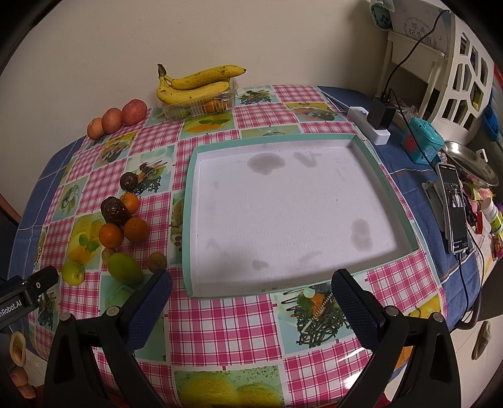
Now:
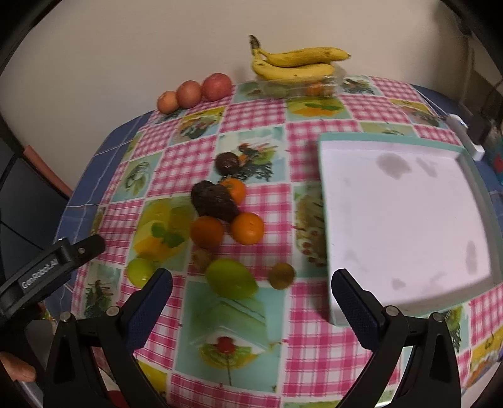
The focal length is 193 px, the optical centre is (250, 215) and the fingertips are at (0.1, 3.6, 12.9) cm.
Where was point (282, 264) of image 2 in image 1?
[157, 254]
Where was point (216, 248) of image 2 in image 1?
[119, 248]
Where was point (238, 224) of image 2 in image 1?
[127, 228]
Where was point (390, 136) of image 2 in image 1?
[267, 137]
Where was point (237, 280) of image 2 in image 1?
[127, 270]
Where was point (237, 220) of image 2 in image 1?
[126, 225]
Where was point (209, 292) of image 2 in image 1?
[115, 282]
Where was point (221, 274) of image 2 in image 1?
[116, 266]
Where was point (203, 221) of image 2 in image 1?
[105, 227]
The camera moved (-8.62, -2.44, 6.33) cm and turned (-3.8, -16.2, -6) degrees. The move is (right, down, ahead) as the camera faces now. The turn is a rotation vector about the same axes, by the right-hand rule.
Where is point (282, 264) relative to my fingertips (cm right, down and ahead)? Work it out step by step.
Same point in image 1: (157, 254)
Lens distortion: too large to triangulate
Estimated depth: about 18.0 cm
Right of the camera: about 3.1 cm
Down from the camera: about 4.7 cm
Offset = (right, down, depth) - fingertips = (3.1, 4.7, 18.0) - (0.1, 3.6, 12.9) = (3.0, 1.1, 5.1) cm
Between the fingers? no
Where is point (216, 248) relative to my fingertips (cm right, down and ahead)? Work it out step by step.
Same point in image 1: (119, 248)
Lens distortion: too large to triangulate
Estimated depth: about 22.4 cm
Right of the camera = (x - centre x) * depth / focal length = (216 - 250) * 22.4 / 193 = -3.9 cm
Down from the camera = (y - centre y) * depth / focal length = (248 - 215) * 22.4 / 193 = 3.8 cm
Offset = (right, down, depth) - fingertips = (-3.9, 3.8, 22.4) - (0.1, 3.6, 12.9) = (-4.0, 0.2, 9.5) cm
Between the fingers? no
